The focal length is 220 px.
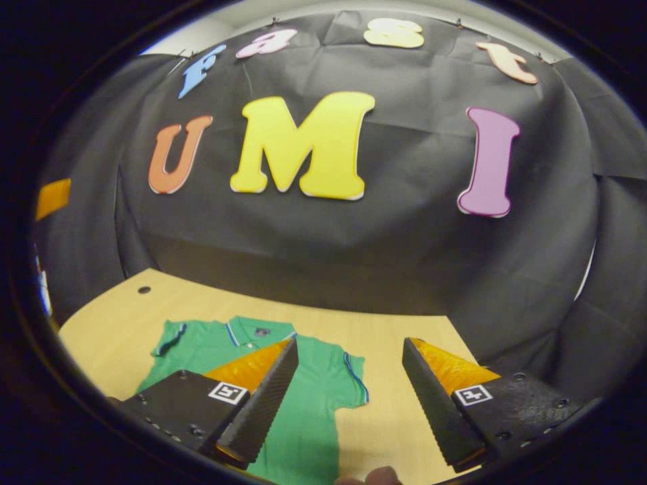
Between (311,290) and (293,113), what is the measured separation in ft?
1.767

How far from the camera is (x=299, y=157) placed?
47.4 centimetres

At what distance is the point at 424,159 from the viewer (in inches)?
16.32

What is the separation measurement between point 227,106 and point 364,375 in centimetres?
88.5

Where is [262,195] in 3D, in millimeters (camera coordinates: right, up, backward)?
(-155, 132, -515)

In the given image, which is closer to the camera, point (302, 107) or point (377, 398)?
point (377, 398)

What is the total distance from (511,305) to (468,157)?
1.608 feet

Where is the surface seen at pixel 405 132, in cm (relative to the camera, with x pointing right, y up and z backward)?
(18.0, 29.5, -41.4)

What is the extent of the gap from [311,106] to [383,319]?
0.679 m

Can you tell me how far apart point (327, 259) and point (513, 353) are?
698mm

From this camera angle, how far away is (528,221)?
38.2 cm

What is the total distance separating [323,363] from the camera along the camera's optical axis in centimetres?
37.9

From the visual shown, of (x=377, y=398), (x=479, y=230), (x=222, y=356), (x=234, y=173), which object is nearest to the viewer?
(x=377, y=398)

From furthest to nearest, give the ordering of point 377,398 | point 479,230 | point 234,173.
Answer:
point 234,173, point 479,230, point 377,398

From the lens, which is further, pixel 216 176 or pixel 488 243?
pixel 216 176

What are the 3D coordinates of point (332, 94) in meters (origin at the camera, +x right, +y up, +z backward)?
(0.005, 0.432, -0.429)

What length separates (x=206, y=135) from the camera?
1.694 feet

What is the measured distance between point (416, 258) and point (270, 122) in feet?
1.800

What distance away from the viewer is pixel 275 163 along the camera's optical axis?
0.490 meters

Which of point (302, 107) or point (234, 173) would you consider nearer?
point (302, 107)

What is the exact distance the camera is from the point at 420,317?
1.802 feet

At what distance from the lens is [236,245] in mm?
553

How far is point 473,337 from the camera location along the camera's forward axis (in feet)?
1.563
